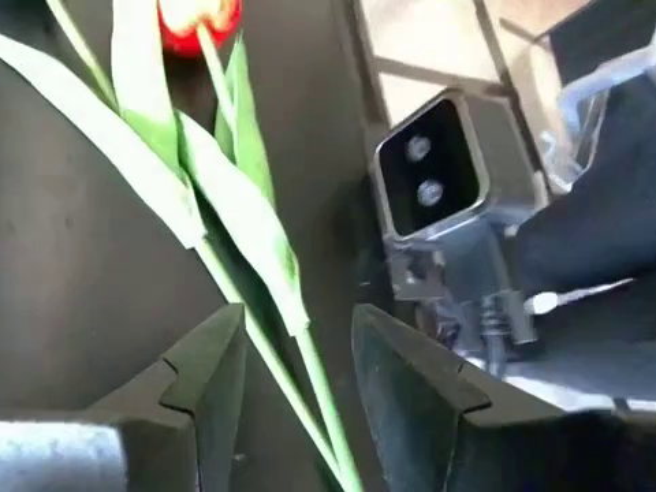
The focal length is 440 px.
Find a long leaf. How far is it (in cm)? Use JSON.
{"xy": [166, 192], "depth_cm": 13.6}
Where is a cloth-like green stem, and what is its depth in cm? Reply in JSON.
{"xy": [208, 254], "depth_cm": 13.8}
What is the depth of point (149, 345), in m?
0.129
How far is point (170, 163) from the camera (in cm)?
13.9
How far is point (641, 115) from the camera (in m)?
0.788
